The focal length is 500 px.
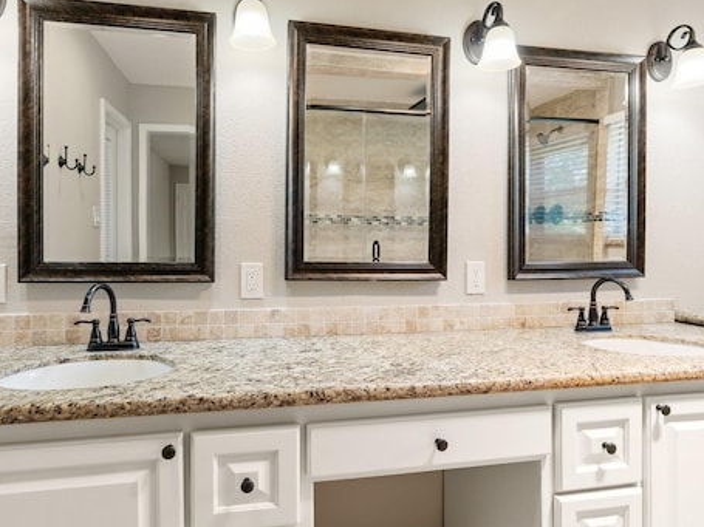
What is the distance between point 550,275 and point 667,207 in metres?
0.61

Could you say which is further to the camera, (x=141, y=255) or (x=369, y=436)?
(x=141, y=255)

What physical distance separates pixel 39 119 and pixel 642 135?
2.15 metres

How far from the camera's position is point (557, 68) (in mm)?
1906

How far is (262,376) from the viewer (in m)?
1.17

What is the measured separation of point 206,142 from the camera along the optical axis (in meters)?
1.59

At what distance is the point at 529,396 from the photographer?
1243 millimetres

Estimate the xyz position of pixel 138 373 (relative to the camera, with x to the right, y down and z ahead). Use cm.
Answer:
(-60, 31, 139)

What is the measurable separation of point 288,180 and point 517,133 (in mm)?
873

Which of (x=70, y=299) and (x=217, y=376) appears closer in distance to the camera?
(x=217, y=376)

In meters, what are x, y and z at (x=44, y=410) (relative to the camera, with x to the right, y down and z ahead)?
(-0.58, 0.28, 0.93)

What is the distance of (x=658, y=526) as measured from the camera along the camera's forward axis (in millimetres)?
1320

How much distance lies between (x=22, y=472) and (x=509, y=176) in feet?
5.54

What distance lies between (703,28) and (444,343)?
5.75 feet

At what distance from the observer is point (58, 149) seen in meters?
1.50

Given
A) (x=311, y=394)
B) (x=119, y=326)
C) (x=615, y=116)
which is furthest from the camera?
(x=615, y=116)

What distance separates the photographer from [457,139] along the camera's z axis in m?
1.82

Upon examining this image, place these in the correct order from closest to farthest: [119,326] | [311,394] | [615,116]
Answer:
[311,394] → [119,326] → [615,116]

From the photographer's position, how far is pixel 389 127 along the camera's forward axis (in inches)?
68.3

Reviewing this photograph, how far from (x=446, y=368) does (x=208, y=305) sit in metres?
0.81

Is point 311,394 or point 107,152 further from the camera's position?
point 107,152

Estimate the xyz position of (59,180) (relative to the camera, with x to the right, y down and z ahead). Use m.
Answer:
(-0.91, -0.26, 1.50)

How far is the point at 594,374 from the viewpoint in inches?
48.4
